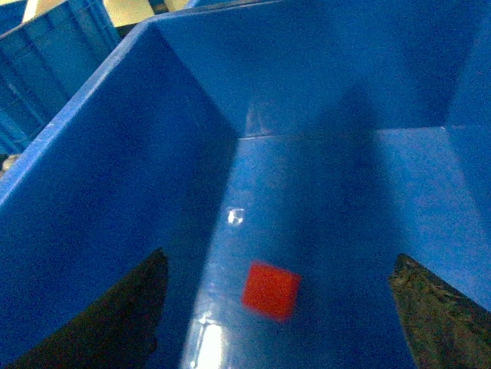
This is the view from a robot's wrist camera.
If the large blue plastic crate at x=326, y=124 were pushed directly toward the centre of the photo, which way would it move in the image, right or left?
Left

Which way should the gripper drift, right or left, to bump into the large blue plastic crate at x=326, y=124?
Right

